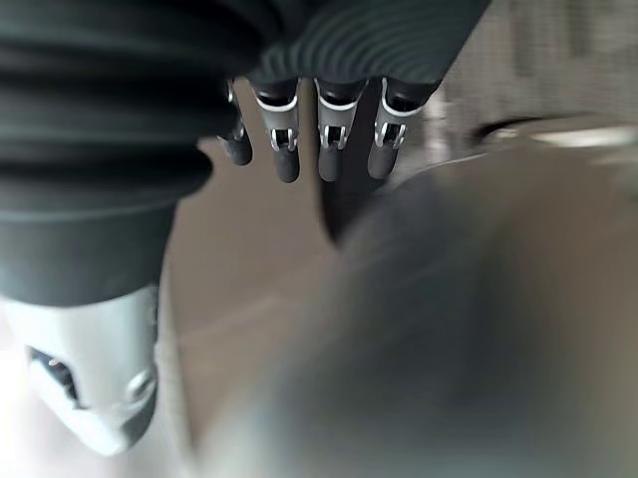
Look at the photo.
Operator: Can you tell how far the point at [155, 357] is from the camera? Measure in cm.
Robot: about 8.4cm
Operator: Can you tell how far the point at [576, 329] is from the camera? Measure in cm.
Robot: about 15.5cm
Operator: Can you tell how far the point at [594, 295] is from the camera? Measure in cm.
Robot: about 16.4cm
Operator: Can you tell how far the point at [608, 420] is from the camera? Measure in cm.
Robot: about 12.3cm
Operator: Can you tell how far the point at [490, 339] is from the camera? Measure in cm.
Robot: about 16.3cm
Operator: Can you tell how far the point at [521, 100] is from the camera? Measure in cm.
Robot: about 59.4cm
